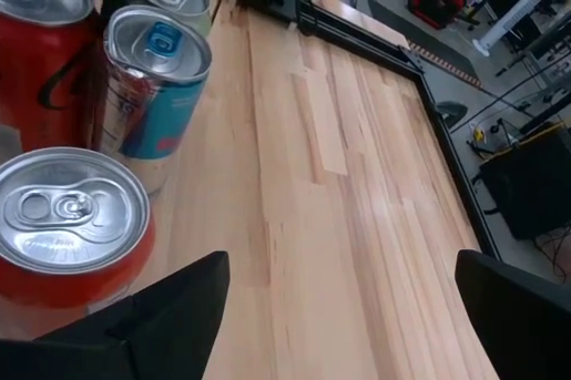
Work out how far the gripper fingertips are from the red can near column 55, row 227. The gap is 10.5 cm.
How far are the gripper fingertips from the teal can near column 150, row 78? Roughly 13.7 cm.
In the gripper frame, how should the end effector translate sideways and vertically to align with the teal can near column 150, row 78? Move 9.0 cm left and 5.1 cm up.
